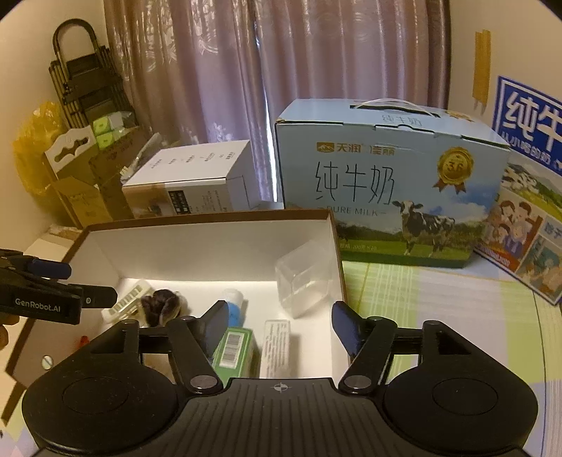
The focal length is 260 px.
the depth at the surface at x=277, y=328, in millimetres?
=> 260mm
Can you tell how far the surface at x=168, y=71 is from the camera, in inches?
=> 44.9in
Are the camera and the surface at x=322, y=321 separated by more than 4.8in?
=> yes
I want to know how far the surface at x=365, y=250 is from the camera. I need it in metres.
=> 0.349m
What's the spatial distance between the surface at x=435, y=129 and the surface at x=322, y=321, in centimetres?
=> 25.2cm
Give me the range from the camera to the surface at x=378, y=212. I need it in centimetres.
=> 30.1cm
